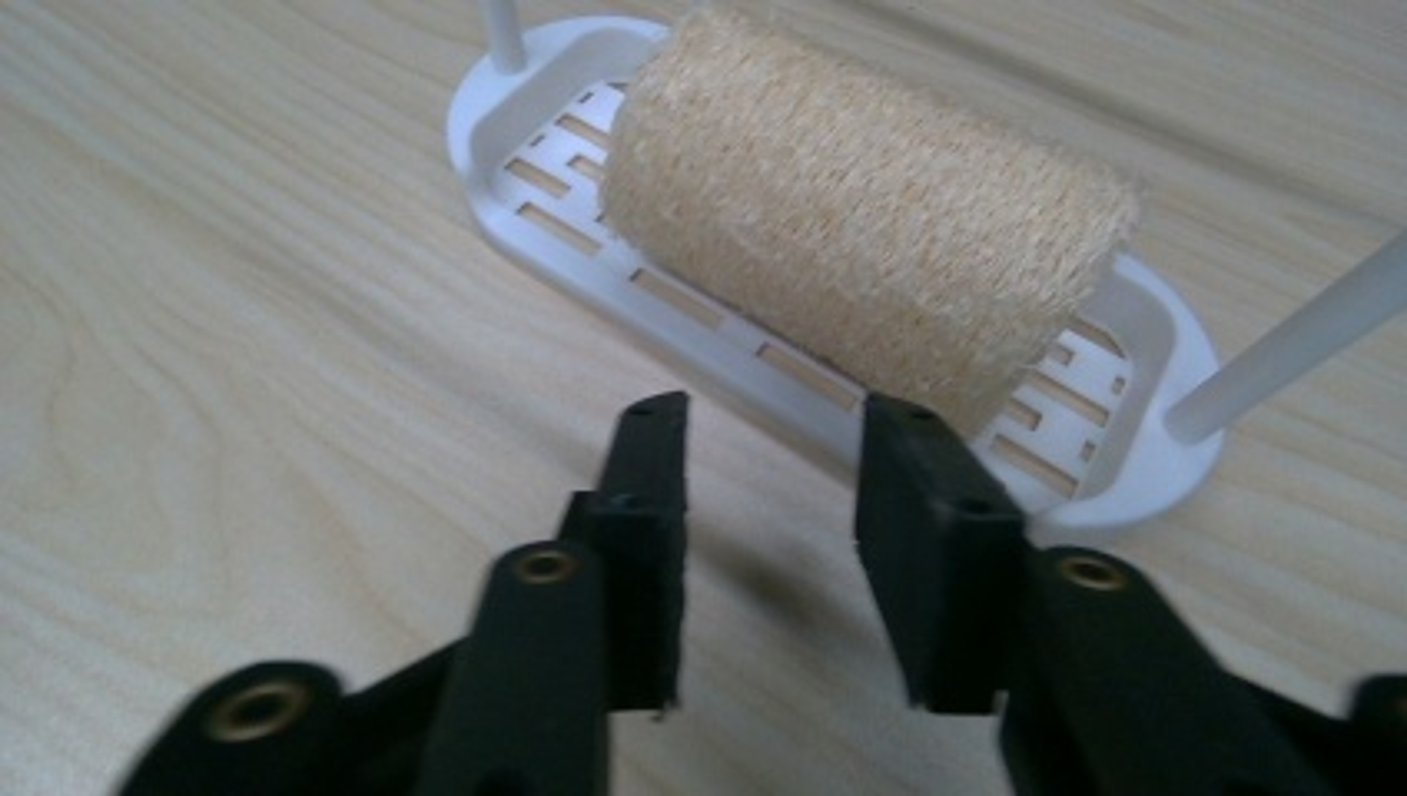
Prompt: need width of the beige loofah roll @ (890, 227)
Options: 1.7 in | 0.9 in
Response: 1.7 in

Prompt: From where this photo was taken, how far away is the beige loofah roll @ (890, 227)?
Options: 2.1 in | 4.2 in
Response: 4.2 in

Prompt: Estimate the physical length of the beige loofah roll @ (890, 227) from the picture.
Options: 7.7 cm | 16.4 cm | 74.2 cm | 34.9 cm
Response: 7.7 cm

